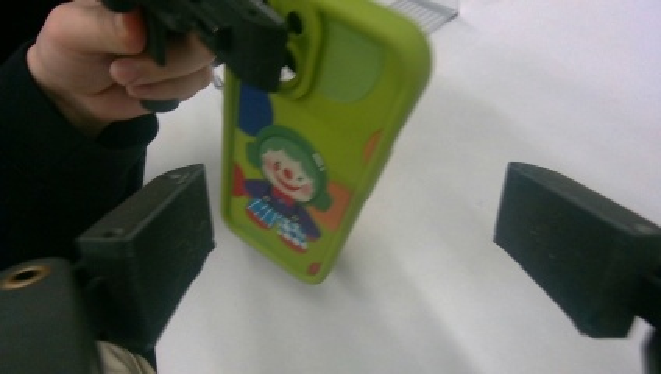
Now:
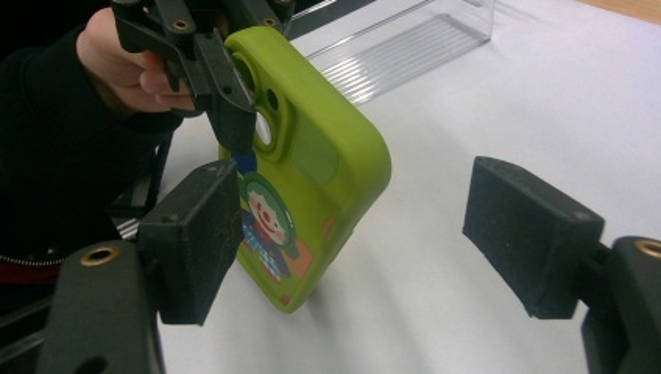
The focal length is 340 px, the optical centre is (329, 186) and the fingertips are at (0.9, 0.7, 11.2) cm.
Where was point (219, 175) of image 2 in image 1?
[181, 183]
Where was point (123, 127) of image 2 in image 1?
[95, 144]
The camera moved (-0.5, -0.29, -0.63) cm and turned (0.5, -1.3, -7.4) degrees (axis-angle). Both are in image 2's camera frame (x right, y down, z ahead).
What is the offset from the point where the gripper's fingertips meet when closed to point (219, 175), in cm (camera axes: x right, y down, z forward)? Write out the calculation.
Same point in image 1: (181, 183)
Lens distortion: small
With the camera's turn undone = (181, 183) rotated by (-0.5, 1.3, 7.4) degrees = (192, 168)
Disparity in x = 192 - 219 = -27 px
Pixels from centre = 192 - 329 = -137 px
Depth = (focal length * move right - pixels from centre * move ahead) / disparity = (340 * (-0.5) - (-137) * (-0.63)) / (-27) = (-170 - 86.31) / (-27) = -256.31 / (-27) = 9.5 cm
Right of the camera = (x - centre x) * depth / focal length = (219 - 329) * 9.5 / 340 = -3.1 cm
Down from the camera = (y - centre y) * depth / focal length = (175 - 186) * 9.5 / 340 = -0.3 cm
Offset = (right, down, depth) - fingertips = (-3.1, -0.3, 9.5) - (0.9, 0.7, 11.2) = (-4.0, -1.0, -1.7) cm
Between the fingers? maybe
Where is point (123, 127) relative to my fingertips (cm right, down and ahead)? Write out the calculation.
Same point in image 1: (95, 144)
Lens distortion: small, but the shift is too small to rely on once the turn is undone
Depth ~ 25.6 cm
Right of the camera ~ -15.7 cm
Down from the camera ~ -4.5 cm
Offset = (right, down, depth) - fingertips = (-15.7, -4.5, 25.6) - (0.9, 0.7, 11.2) = (-16.6, -5.2, 14.4) cm
Between the fingers? no
